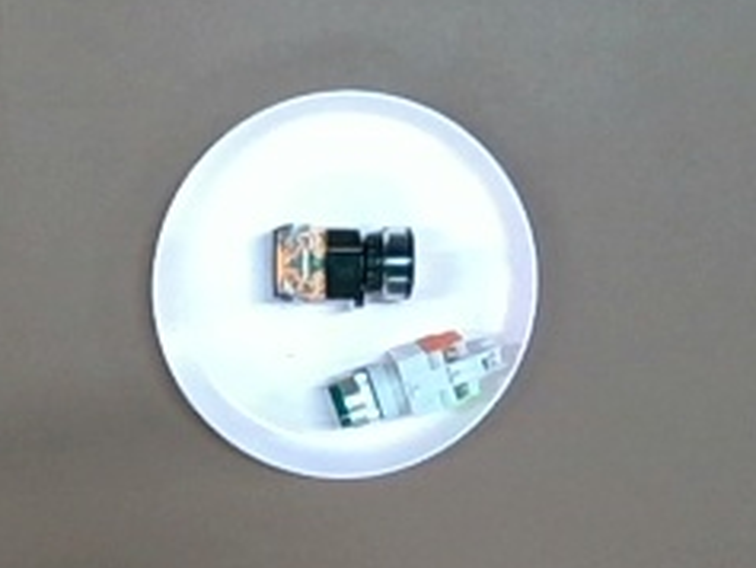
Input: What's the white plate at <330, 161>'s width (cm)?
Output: approx. 18.5 cm
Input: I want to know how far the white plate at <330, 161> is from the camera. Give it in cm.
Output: approx. 59.1 cm
